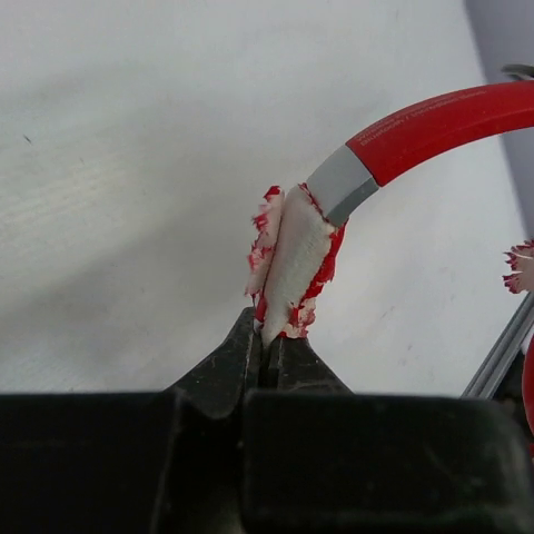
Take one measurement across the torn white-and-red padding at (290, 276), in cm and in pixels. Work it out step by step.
Real span ≈ 3.9 cm
Edge pixels: (282, 335), (304, 184)
Span in the image = √((304 - 282)² + (335 - 184)²) = 153 px
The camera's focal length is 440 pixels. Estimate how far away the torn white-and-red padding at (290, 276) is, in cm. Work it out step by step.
Depth = focal length × real span / span in the image = 440 × 3.9 / 153 = 11.2 cm
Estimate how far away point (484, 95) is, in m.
0.10
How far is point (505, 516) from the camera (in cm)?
2.9
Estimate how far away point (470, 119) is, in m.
0.10
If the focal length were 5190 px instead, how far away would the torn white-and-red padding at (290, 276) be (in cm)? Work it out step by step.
Depth = focal length × real span / span in the image = 5190 × 3.9 / 153 = 132.3 cm
